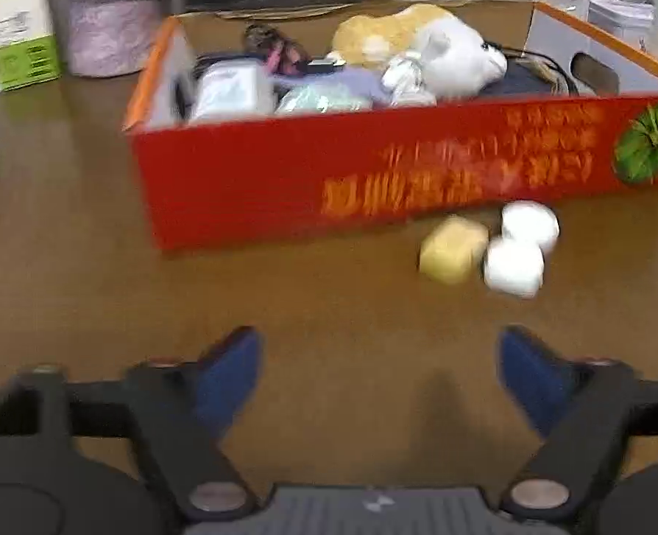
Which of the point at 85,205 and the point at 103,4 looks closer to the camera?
the point at 85,205

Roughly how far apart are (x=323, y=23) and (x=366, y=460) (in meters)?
0.350

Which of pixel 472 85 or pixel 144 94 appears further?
pixel 472 85

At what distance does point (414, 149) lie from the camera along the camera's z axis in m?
0.252

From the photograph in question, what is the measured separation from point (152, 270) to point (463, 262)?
14.9 centimetres

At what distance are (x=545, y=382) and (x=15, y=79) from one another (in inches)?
22.65

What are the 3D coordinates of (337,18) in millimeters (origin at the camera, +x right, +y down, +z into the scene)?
(4, -199, 413)

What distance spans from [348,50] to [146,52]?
232 mm

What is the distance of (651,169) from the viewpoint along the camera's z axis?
0.291 metres

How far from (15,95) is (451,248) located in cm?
47.2

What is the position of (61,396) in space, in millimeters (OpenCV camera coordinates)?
(-47, 23, 86)

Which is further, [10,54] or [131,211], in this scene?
[10,54]

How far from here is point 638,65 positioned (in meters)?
0.315

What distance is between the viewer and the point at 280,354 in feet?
0.725

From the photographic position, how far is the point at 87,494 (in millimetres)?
61

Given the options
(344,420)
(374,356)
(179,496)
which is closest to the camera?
(179,496)

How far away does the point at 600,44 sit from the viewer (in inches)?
13.97

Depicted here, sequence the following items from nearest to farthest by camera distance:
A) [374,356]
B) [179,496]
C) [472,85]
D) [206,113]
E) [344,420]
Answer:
[179,496] < [344,420] < [374,356] < [206,113] < [472,85]

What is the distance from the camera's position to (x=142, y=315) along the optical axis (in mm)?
238

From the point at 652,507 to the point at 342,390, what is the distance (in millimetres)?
156

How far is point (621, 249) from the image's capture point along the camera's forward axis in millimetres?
260

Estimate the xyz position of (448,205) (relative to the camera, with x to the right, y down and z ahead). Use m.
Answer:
(0.062, -0.032, 0.279)

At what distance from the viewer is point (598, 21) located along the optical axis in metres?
0.489
